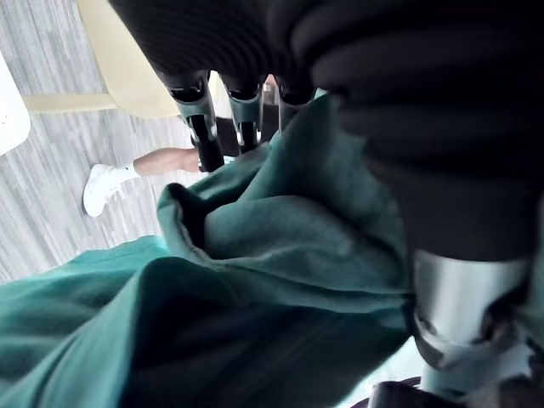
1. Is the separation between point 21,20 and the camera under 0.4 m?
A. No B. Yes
A
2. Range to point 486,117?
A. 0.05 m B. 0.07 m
A
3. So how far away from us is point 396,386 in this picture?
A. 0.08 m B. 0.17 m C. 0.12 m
A
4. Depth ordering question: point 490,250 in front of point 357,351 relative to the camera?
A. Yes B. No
A
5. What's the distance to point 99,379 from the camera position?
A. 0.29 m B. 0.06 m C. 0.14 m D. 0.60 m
B
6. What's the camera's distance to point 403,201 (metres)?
0.06 m
